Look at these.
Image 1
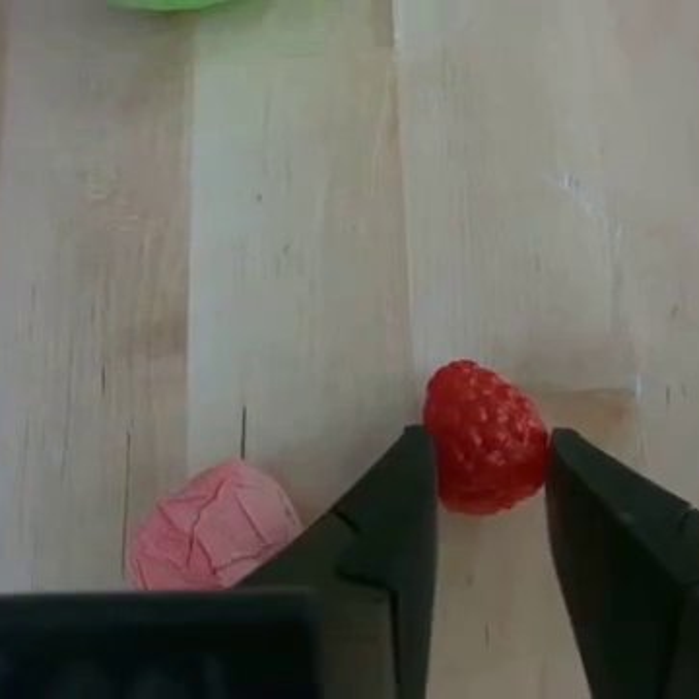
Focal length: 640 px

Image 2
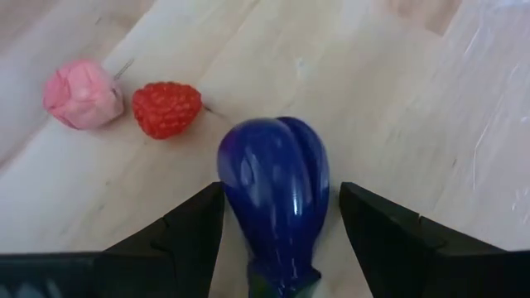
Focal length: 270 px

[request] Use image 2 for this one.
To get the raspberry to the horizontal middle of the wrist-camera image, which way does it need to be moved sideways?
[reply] right
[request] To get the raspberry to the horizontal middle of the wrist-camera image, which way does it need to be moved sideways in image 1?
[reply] left
